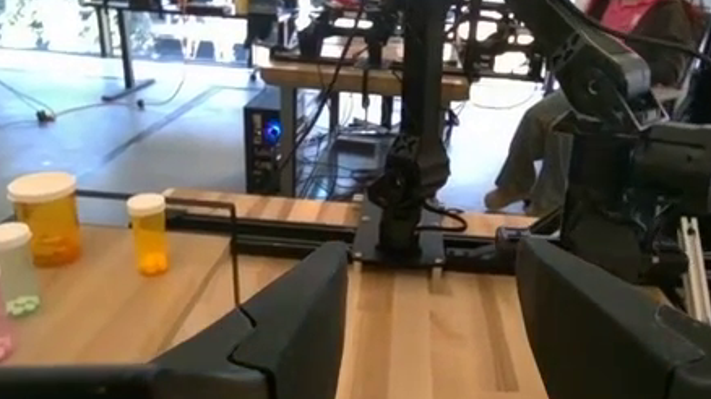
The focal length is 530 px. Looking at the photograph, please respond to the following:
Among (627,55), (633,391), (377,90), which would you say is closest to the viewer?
(633,391)

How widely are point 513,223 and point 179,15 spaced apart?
12.101 ft

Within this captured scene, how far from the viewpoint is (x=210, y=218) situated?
2.634ft

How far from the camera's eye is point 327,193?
2707 mm

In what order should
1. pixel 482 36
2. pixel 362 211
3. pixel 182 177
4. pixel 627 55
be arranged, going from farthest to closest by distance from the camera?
pixel 182 177
pixel 482 36
pixel 362 211
pixel 627 55

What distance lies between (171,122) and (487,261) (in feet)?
10.913

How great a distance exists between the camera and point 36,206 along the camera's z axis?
16.12 inches

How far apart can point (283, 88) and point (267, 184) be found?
0.821 meters

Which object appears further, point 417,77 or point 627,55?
point 417,77

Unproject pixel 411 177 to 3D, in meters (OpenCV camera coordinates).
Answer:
(0.073, -0.029, 0.674)

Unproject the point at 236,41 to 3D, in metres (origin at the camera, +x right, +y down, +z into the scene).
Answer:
(-0.930, -1.241, 4.105)

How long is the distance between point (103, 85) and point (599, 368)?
4.765 meters

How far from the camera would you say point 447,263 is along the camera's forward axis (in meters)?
0.735

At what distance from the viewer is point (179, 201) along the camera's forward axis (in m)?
0.865

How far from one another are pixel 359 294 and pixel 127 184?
2.400 meters

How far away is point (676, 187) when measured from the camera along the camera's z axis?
44.2 centimetres

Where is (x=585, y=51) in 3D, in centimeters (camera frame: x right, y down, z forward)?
(21.2, -13.7, 46.6)

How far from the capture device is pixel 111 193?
99.52 inches

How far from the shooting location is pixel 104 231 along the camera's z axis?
0.490 meters

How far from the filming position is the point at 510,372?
558 mm

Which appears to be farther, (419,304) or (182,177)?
(182,177)

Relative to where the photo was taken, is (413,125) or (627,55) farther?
(413,125)

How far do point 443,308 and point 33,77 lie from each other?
481.4 centimetres
